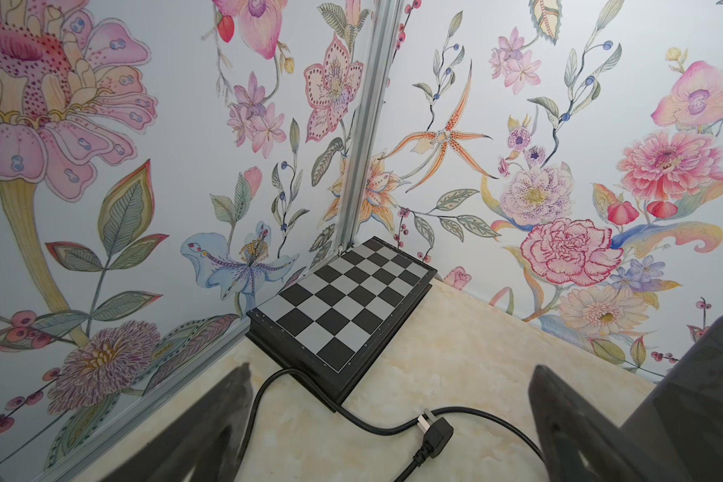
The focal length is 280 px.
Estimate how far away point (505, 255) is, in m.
0.57
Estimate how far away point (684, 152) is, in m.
0.43
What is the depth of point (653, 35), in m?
0.40
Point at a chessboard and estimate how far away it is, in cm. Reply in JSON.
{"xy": [324, 328], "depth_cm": 37.7}
